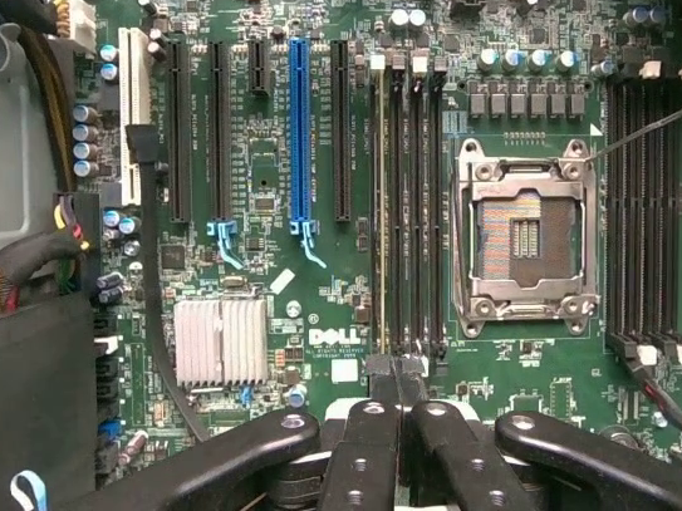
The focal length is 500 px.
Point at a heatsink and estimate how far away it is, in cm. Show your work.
Position in the image: (220, 334)
Endpoints: (175, 343), (265, 340)
Size in pixels = sqrt((265 - 175)^2 + (343 - 340)^2) = 90 px
True size ≈ 4.5 cm
Distance = focal length * true size / size in pixels = 500 * 4.5 / 90 = 25.0 cm
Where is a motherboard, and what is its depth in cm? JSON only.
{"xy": [384, 185], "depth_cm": 25.5}
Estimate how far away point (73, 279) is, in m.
0.228
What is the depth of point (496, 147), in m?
0.257
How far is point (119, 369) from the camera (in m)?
0.255
